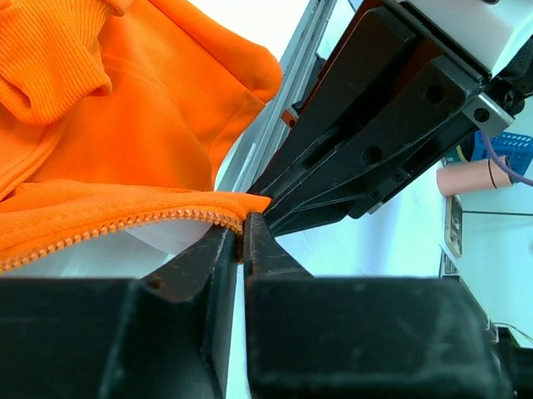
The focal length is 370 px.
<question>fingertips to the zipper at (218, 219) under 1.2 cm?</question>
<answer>Nope.</answer>
